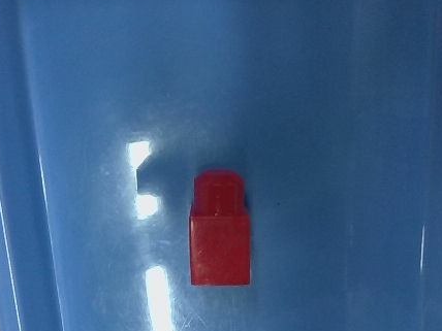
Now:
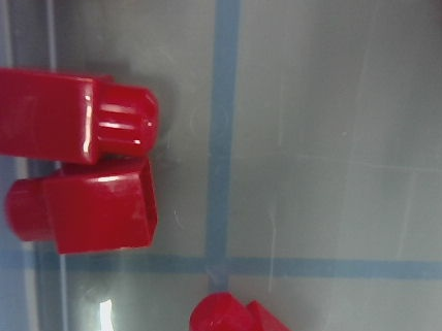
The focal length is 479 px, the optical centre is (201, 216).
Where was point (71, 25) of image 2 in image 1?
out of view
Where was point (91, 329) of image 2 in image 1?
out of view
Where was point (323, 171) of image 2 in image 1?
out of view
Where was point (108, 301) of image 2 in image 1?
out of view
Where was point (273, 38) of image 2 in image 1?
out of view
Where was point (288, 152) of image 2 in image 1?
out of view
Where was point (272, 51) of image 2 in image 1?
out of view
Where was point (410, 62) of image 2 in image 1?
out of view
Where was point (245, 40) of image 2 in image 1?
out of view
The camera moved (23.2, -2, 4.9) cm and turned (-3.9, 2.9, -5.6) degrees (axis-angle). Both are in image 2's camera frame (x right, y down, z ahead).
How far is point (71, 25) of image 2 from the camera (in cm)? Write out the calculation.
In image 1: out of view, so can't triangulate
Depth ≈ 19.3 cm
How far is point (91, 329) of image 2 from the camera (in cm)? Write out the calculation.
In image 1: out of view, so can't triangulate
Depth ≈ 24.1 cm
